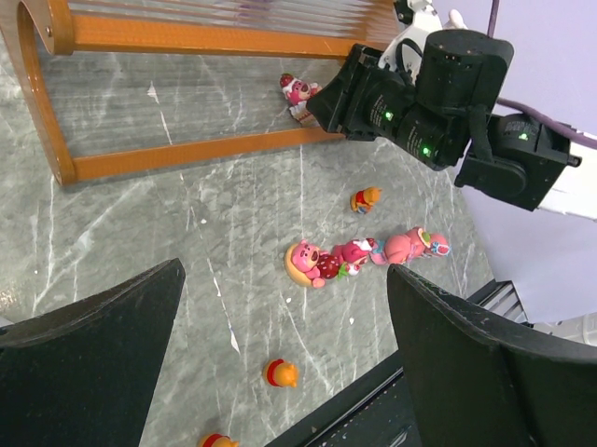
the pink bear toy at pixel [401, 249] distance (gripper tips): 41.3 centimetres.
